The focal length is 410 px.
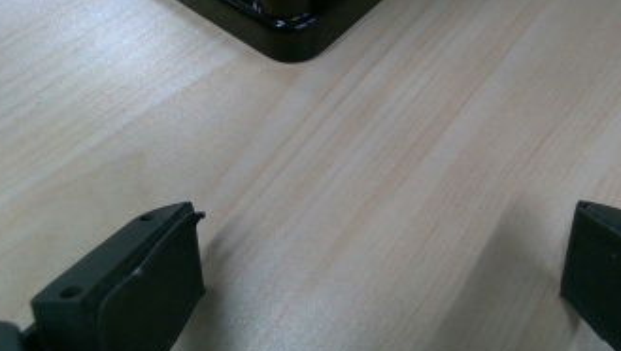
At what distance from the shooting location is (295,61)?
135 mm

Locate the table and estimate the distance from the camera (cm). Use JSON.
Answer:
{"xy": [386, 280], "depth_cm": 9.8}

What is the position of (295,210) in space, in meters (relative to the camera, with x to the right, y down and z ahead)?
(-0.004, 0.009, 0.109)

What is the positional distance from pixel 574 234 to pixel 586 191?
0.120 feet

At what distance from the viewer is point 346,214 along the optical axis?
0.108 metres

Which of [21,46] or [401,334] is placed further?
[21,46]

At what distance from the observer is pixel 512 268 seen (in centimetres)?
9.7

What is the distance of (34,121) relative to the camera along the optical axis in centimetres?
13.0

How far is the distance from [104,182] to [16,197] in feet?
0.077

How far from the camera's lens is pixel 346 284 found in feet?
0.323

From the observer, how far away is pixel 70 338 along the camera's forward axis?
0.057 m

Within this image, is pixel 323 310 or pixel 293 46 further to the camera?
pixel 293 46

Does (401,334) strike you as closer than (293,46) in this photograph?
Yes

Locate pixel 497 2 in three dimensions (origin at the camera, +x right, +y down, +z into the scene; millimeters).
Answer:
(68, -63, 146)

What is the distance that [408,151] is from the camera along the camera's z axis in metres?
0.116

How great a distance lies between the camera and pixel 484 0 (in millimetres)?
147
